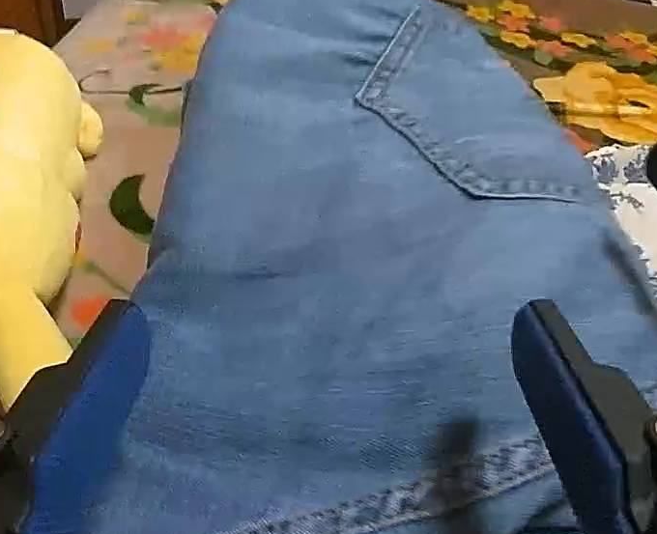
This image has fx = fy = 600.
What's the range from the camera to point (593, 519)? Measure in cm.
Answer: Estimated at 7.5 cm.
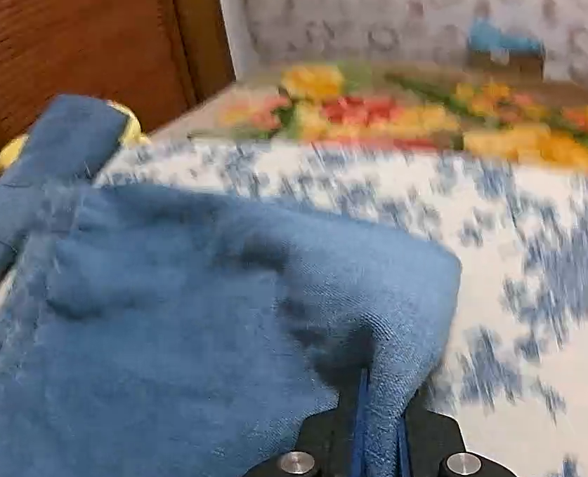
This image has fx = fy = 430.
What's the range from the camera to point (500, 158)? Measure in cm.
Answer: Estimated at 87.9 cm.
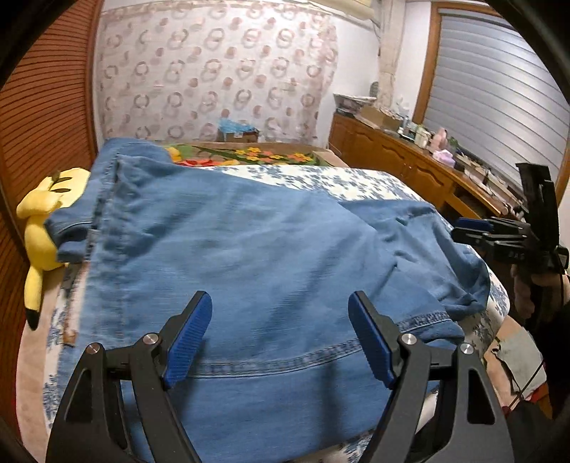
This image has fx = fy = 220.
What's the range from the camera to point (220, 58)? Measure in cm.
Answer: Estimated at 137.3 cm.
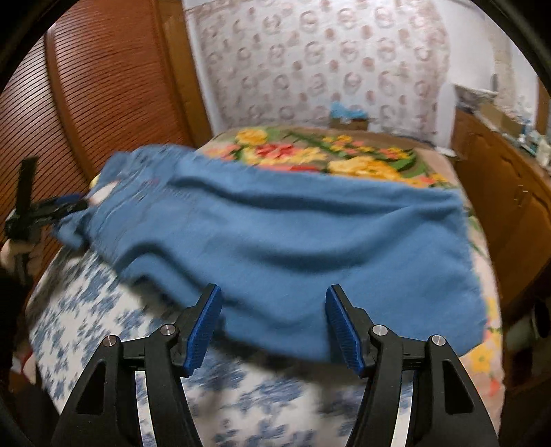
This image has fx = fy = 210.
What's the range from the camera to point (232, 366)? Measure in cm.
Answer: Estimated at 15.9 cm.
